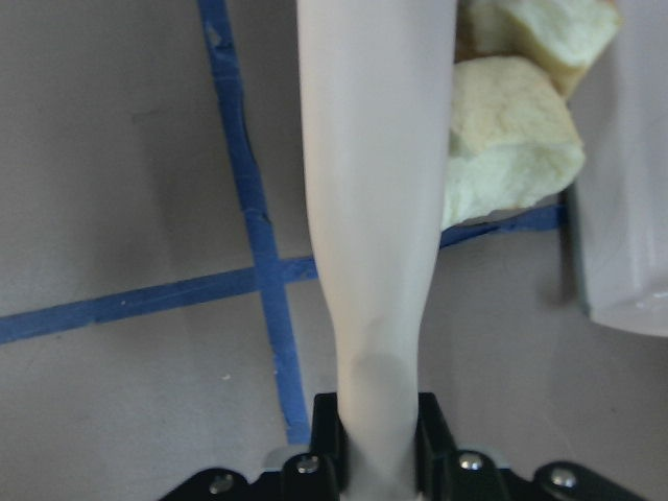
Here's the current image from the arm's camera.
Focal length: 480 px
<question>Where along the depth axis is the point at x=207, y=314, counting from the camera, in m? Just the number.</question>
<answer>0.190</answer>
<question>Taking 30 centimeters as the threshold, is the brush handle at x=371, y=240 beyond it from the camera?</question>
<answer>No.</answer>
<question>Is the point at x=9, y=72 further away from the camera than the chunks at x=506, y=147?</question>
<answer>Yes.</answer>
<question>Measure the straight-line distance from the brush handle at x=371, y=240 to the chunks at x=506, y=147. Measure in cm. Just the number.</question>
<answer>5.6</answer>
